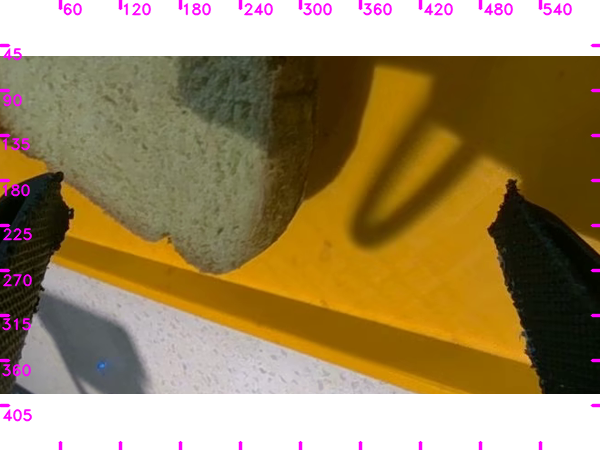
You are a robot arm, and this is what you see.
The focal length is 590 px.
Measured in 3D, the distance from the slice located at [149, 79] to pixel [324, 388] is 5 inches.
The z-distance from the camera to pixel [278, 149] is 5 inches.
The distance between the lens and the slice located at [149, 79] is 6 inches.
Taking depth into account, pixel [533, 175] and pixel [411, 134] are 1 inch apart.
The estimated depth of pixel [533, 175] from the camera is 5 inches.
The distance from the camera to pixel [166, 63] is 6 inches.
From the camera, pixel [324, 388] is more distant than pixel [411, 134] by 3 inches.
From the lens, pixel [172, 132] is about 6 inches away.
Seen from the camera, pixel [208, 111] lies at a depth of 5 inches.
